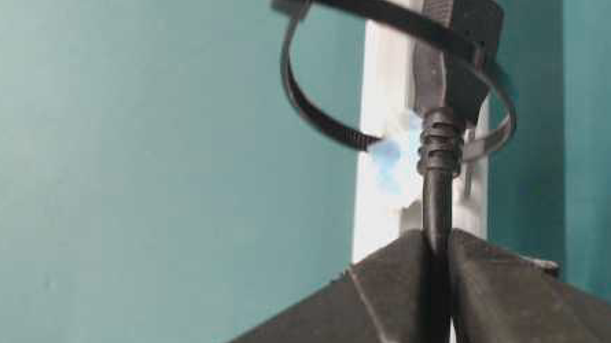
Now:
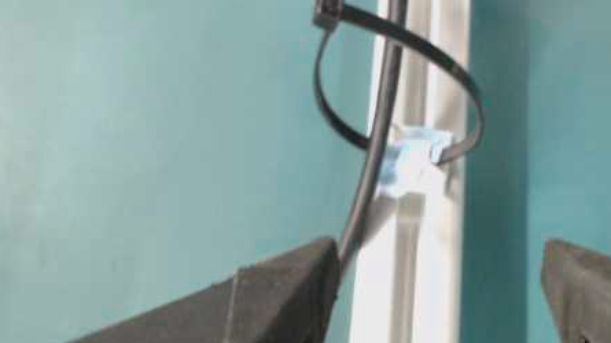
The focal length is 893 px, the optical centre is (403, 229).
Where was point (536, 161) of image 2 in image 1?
[575, 139]
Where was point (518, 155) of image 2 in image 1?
[552, 131]
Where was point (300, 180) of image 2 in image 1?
[276, 166]
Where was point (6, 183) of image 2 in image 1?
out of view
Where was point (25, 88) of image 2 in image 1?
out of view
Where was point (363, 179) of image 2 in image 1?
moved
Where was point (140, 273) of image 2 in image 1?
[80, 293]
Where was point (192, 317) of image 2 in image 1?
on the gripper
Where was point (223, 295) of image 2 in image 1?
on the gripper
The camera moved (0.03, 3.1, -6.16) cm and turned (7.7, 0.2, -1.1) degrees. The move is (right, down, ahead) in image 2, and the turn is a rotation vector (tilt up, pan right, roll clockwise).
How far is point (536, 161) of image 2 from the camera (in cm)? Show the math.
Same point in image 1: (575, 139)
Lens distortion: small
With the camera's turn undone = (575, 139) rotated by (-7.7, -0.2, 1.1) degrees = (572, 263)
Shift in y = 263 - 161 = 102 px
Pixels from centre = 263 - 229 = 34 px
Depth = (focal length * move down - pixels from centre * move ahead) / shift = (893 * 3.1 - 34 * (-6.16)) / 102 = (2768.3 - (-209.44)) / 102 = 2977.74 / 102 = 29.2 cm
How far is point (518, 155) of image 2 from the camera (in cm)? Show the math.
Same point in image 1: (552, 131)
Lens distortion: small
With the camera's turn undone = (552, 131) rotated by (-7.7, -0.2, 1.1) degrees = (549, 254)
Shift in y = 254 - 155 = 99 px
Pixels from centre = 254 - 229 = 25 px
Depth = (focal length * move down - pixels from centre * move ahead) / shift = (893 * 3.1 - 25 * (-6.16)) / 99 = (2768.3 - (-154)) / 99 = 2922.3 / 99 = 29.5 cm
